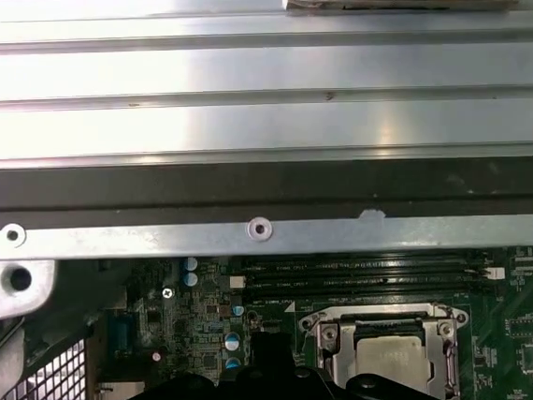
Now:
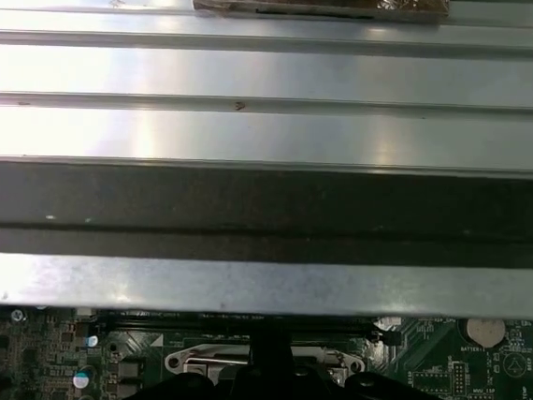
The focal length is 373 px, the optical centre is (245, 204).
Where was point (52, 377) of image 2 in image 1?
[202, 344]
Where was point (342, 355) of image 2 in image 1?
[450, 308]
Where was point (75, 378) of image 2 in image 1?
[226, 343]
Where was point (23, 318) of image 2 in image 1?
[172, 294]
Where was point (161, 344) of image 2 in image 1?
[293, 310]
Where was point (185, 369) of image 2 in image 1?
[318, 329]
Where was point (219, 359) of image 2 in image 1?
[346, 318]
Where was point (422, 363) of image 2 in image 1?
[516, 312]
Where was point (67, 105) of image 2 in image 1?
[177, 104]
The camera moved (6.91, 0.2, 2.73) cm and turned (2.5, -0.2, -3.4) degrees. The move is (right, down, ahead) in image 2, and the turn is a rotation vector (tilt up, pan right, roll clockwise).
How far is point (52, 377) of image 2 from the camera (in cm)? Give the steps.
In image 1: (202, 344)
Lens distortion: small
Without the rotation = (202, 344) rotated by (-2.5, 0.2, 3.4) degrees = (194, 360)
Shift in x = 194 - 52 = 142 px
Pixels from centre = 194 - 245 = -51 px
Depth = (focal length * move right - pixels from centre * move ahead) / shift = (373 * 6.91 - (-51) * 2.73) / 142 = (2577.43 - (-139.23)) / 142 = 2716.66 / 142 = 19.1 cm
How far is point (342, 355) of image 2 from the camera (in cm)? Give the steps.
In image 1: (450, 308)
Lens distortion: small
Without the rotation = (450, 308) rotated by (-2.5, 0.2, 3.4) degrees = (447, 338)
Shift in x = 447 - 342 = 105 px
Pixels from centre = 447 - 245 = 202 px
Depth = (focal length * move right - pixels from centre * move ahead) / shift = (373 * 6.91 - 202 * 2.73) / 105 = (2577.43 - 551.46) / 105 = 2025.97 / 105 = 19.3 cm
